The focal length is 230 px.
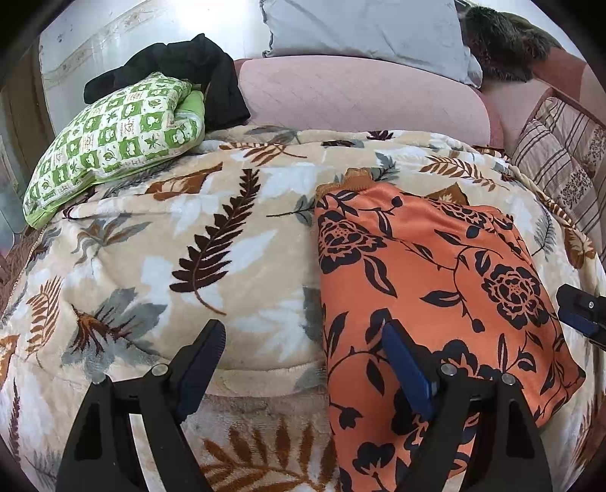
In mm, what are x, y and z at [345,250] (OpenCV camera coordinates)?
(33, -8, 172)

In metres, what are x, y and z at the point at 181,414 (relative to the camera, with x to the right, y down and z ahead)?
(-0.042, 0.053, 0.060)

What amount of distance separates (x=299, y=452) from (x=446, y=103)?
0.658m

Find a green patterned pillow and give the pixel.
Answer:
(110, 139)

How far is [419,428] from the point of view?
0.082 meters

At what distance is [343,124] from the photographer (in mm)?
414

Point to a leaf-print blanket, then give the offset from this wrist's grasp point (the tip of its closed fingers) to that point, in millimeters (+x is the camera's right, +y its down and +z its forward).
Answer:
(212,242), offset (-99, -55, 115)

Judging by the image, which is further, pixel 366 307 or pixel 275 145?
pixel 275 145

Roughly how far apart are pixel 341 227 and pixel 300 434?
0.166 metres

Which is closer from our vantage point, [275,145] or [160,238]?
[160,238]

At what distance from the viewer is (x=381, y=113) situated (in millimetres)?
397

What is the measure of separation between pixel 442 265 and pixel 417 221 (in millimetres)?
63

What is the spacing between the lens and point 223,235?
0.828 feet

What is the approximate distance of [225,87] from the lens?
0.365 m

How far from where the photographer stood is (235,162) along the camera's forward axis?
36.7 centimetres

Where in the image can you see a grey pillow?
[363, 30]

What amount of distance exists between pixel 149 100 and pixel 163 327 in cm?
38.4

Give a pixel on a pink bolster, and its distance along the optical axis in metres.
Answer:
(360, 98), 0.385 metres

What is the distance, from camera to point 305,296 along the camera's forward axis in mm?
202

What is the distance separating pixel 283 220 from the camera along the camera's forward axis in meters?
0.267
